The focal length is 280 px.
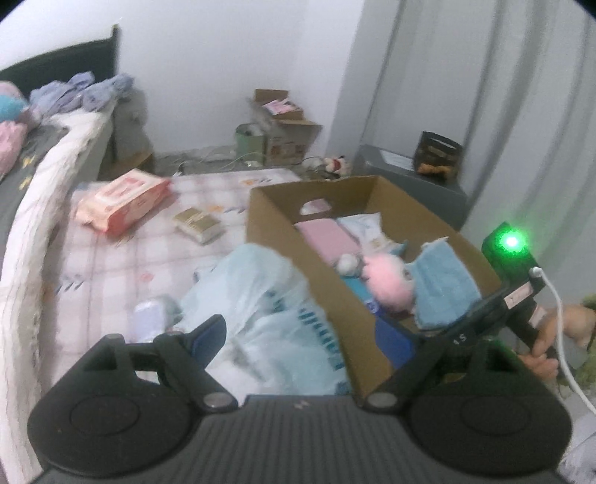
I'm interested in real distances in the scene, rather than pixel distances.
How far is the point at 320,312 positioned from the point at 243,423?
234mm

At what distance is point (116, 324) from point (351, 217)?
423 millimetres

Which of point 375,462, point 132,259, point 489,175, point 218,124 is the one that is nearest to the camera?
point 375,462

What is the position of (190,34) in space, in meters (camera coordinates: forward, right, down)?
(1.249, -0.715, -1.426)

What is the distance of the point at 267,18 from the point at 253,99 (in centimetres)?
64.5

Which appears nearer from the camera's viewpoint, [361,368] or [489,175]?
[361,368]

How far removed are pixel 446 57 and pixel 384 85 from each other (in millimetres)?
476

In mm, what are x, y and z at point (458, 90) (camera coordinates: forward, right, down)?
(1112, 830, -883)

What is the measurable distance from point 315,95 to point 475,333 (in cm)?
182.6

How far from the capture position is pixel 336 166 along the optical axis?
1.67 metres

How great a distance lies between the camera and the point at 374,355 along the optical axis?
0.26 m

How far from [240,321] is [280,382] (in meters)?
0.06

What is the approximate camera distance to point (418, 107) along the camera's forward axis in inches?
52.79

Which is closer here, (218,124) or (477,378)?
(477,378)

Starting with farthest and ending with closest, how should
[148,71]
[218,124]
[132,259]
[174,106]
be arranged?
[218,124] → [174,106] → [148,71] → [132,259]

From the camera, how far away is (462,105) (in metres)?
1.13

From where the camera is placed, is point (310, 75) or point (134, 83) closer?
point (134, 83)

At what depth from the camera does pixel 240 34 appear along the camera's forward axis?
139.4cm

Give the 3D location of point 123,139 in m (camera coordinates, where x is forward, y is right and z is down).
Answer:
(1.499, -1.225, -0.803)

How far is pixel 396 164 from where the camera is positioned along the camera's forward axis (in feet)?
3.97

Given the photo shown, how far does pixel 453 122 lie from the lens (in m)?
1.20

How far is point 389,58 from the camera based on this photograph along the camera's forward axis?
1382 mm

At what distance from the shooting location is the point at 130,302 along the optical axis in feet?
1.08
